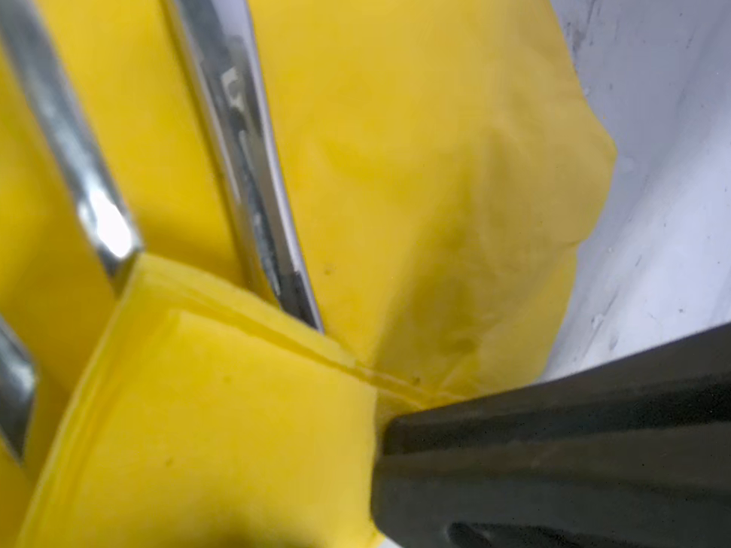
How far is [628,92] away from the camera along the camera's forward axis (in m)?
0.170

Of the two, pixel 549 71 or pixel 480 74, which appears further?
pixel 549 71

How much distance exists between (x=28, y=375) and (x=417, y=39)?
0.267ft

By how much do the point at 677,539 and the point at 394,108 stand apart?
0.076m

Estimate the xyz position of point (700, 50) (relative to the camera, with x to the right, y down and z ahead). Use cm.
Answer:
(11.5, -7.2, 20.3)

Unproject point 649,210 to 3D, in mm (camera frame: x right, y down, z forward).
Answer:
(97, -19, 194)

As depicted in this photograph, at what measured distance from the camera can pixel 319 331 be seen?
9.0cm

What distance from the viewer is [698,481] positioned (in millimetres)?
72

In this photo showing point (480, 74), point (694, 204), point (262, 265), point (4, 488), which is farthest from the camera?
point (694, 204)

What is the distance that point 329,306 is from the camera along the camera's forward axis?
9.3 centimetres

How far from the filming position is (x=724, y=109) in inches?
9.03

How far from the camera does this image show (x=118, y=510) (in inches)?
2.58

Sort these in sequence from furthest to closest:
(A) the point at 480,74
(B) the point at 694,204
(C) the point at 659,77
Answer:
1. (B) the point at 694,204
2. (C) the point at 659,77
3. (A) the point at 480,74

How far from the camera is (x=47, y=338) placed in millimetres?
61

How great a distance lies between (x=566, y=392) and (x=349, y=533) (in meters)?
0.049

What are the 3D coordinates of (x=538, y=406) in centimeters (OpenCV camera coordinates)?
(3.2, 2.4, 9.8)

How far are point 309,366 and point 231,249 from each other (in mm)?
23

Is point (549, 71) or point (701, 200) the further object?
point (701, 200)

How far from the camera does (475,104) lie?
109mm

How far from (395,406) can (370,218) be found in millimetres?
38

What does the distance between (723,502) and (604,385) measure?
30mm

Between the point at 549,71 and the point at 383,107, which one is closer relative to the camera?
the point at 383,107

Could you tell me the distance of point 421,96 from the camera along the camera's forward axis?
0.100 meters
